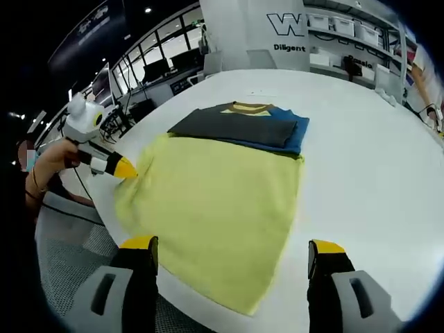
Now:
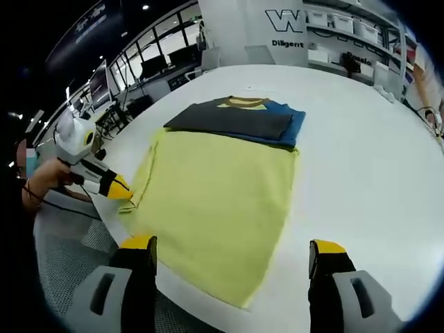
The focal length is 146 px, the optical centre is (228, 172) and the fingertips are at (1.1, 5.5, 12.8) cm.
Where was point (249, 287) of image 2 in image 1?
[254, 293]
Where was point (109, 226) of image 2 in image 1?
[110, 229]
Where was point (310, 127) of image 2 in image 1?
[314, 132]
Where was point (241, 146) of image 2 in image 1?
[245, 153]
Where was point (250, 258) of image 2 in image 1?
[254, 264]
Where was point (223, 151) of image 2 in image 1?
[227, 158]
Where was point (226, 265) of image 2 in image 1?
[230, 271]
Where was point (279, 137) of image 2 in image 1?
[284, 144]
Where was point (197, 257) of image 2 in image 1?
[199, 262]
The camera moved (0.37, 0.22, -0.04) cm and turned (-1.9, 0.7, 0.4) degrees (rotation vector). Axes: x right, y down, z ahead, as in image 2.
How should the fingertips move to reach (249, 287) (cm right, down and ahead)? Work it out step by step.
Same point in image 1: (254, 293)
Lens distortion: too large to triangulate
Depth by eye ≈ 11.7 cm
Right of the camera ≈ 2.2 cm
Down from the camera ≈ 12.0 cm
Offset = (right, down, depth) − fingertips = (2.2, 12.0, 11.7) − (1.1, 5.5, 12.8) = (1.1, 6.5, -1.1) cm
Between the fingers? no
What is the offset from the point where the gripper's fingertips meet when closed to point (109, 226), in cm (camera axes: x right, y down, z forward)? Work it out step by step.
Same point in image 1: (110, 229)
Lens distortion: too large to triangulate
Depth by eye ≈ 19.8 cm
Right of the camera ≈ -23.0 cm
Down from the camera ≈ 10.4 cm
Offset = (right, down, depth) − fingertips = (-23.0, 10.4, 19.8) − (1.1, 5.5, 12.8) = (-24.1, 4.9, 7.0) cm
Between the fingers? no
